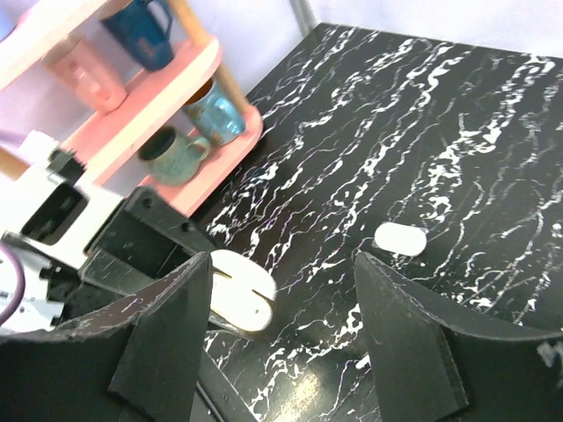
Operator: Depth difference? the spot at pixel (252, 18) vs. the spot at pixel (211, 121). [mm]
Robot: In this image, the spot at pixel (252, 18) is behind the spot at pixel (211, 121) by roughly 150 millimetres.
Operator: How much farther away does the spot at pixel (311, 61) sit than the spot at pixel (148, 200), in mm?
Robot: Subtracting the depth of the spot at pixel (148, 200) from that of the spot at pixel (311, 61) gives 549 millimetres.
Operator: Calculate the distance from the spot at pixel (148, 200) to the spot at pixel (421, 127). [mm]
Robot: The distance of the spot at pixel (148, 200) from the spot at pixel (421, 127) is about 481 millimetres.
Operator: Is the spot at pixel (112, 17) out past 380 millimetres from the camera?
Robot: Yes.
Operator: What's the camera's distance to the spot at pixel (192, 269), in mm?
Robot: Along the camera's viewing axis, the spot at pixel (192, 269) is 120 millimetres out.
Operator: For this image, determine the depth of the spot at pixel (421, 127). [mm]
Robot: The spot at pixel (421, 127) is at a depth of 573 millimetres.
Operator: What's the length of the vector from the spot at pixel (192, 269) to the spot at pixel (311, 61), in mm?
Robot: The real-world distance between the spot at pixel (192, 269) and the spot at pixel (311, 61) is approximately 778 millimetres.
